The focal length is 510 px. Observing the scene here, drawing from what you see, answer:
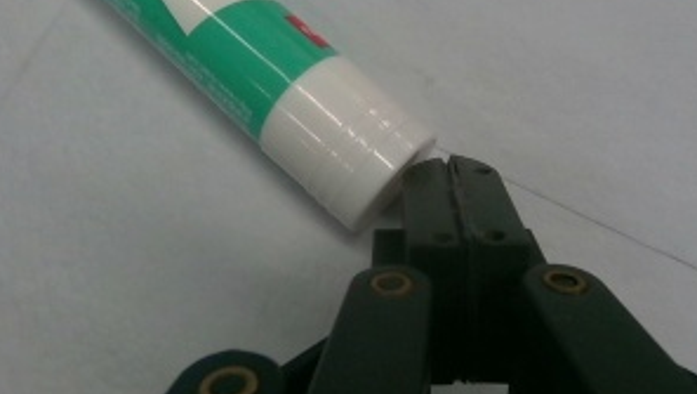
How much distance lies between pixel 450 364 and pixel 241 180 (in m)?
0.068

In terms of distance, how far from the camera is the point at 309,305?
117 mm

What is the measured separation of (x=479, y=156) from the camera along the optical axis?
11.7cm

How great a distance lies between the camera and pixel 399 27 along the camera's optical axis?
0.123 metres

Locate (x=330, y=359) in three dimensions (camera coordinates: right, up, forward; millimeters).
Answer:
(-2, -18, 57)

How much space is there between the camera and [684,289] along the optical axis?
108 millimetres

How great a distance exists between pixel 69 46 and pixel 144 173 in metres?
0.039

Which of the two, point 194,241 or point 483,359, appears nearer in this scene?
point 483,359

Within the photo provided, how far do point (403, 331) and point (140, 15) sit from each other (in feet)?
0.308

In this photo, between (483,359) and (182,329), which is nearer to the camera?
(483,359)

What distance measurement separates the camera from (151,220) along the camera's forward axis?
12.4 centimetres

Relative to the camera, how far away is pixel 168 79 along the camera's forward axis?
0.420ft

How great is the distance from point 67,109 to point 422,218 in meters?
0.097

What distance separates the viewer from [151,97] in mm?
128

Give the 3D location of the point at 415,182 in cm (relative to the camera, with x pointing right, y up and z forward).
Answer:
(1.2, 0.3, 9.0)

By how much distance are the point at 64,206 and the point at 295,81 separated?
6.4cm

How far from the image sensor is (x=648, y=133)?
113 mm

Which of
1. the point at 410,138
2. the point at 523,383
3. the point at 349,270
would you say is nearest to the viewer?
the point at 523,383

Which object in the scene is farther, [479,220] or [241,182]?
[241,182]

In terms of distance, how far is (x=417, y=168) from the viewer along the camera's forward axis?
0.095m

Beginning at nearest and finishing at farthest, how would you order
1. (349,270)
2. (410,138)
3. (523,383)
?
(523,383) < (410,138) < (349,270)

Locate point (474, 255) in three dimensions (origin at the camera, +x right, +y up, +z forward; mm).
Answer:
(19, -9, 74)

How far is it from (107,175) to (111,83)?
0.023m
